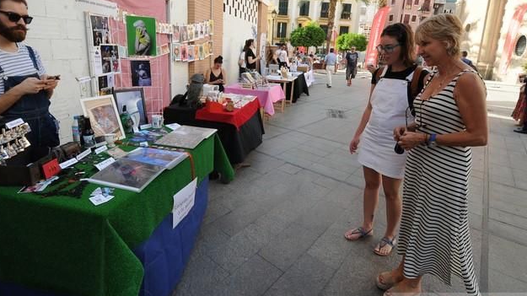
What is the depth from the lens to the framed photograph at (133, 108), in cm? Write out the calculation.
Edges: (135, 87), (135, 125)
Physical size across the line of sight ≈ 33.2 cm
Size in the image = 125 - 87 = 38 px
Focal length ≈ 280 px
Distance from the camera = focal length · physical size / size in the image = 280 · 33.2 / 38 = 244.6 cm
